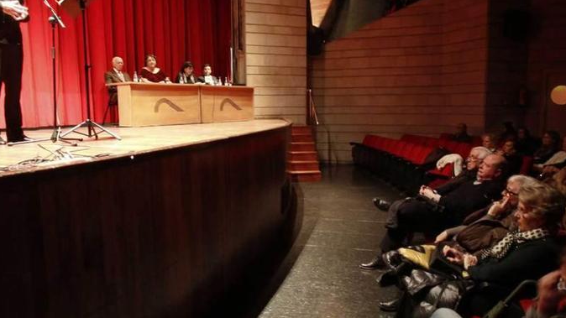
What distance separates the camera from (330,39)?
11.4 meters

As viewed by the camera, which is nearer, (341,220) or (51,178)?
(51,178)

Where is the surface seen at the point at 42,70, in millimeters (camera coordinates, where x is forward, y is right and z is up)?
(5725, -3226, 1182)

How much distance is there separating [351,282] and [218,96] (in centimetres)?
435

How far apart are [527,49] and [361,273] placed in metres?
7.23

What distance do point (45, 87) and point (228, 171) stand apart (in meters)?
4.09

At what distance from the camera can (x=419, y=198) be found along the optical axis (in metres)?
3.52

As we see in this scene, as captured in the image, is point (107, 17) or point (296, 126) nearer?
point (107, 17)

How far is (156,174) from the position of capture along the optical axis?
83.5 inches

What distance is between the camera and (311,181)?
7.68 meters

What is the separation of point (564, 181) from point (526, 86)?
5757 millimetres

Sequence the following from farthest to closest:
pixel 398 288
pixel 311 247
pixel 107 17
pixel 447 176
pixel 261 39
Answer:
pixel 261 39 > pixel 107 17 > pixel 447 176 > pixel 311 247 > pixel 398 288

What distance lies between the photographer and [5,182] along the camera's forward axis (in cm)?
133

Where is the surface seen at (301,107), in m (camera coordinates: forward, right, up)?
(9.54, 0.41, 1.13)

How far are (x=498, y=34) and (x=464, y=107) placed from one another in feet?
4.86

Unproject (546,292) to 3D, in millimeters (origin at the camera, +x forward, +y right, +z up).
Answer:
(1371, 823, -418)

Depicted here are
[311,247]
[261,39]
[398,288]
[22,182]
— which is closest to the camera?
[22,182]

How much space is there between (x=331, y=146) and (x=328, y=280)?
25.0ft

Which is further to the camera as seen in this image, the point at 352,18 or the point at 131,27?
the point at 352,18

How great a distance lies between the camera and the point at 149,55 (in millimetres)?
7162

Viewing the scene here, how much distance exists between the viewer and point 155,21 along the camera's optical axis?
784 cm

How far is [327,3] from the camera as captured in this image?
452 inches

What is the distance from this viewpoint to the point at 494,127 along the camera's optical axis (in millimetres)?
8538
